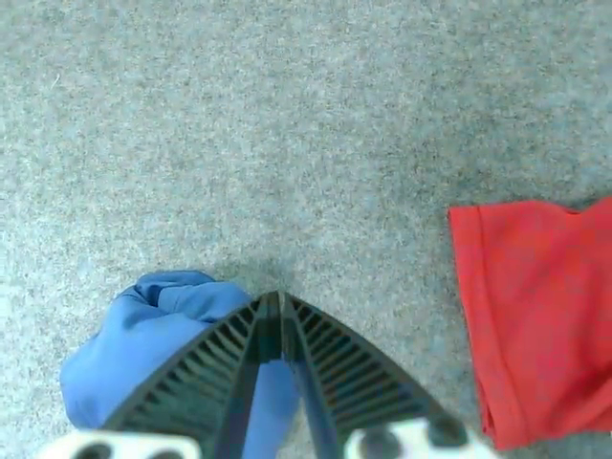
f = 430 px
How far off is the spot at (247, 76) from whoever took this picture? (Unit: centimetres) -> 32.8 cm
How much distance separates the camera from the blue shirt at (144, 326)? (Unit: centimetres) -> 24.7 cm
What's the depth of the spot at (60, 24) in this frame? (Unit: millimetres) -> 359 mm
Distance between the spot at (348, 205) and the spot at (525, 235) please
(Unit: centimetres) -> 11.4 cm
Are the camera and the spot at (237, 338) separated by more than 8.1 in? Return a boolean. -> false
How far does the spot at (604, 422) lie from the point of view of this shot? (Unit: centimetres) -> 25.3 cm
